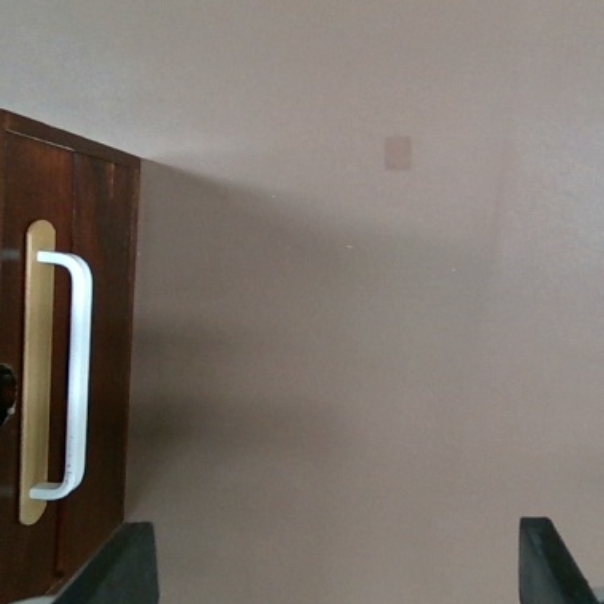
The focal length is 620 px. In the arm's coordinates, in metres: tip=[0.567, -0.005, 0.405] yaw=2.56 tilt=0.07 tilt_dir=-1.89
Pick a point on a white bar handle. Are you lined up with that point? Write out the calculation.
White bar handle: pixel (47, 491)
Where the gripper would land: (372, 318)
Error right in the picture ≈ -0.219 m
Error up in the picture ≈ -0.100 m
Picture right, in the arm's axes = (cos(yaw), sin(yaw)) = (cos(2.56), sin(2.56)) = (-0.836, 0.549)
Picture up, in the arm's axes = (-sin(yaw), cos(yaw)) = (-0.549, -0.836)
Move = error right × picture right + error up × picture up = -0.219 × (-0.836, 0.549) + (-0.100) × (-0.549, -0.836) = (0.238, -0.037) m
Goal = tip + move = (0.567, -0.005) + (0.238, -0.037) = (0.805, -0.042) m
Distance to move = √(0.238² + (-0.037)²) = 0.241 m
Lined up (within 0.02 m)? 0.241 ≥ 0.02, so no
